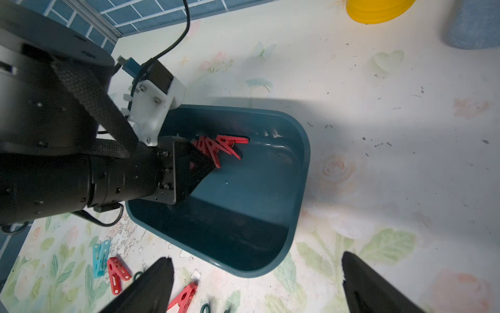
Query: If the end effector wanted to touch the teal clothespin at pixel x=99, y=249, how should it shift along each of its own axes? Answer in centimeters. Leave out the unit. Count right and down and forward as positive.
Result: (-28.8, 19.5, 16.1)
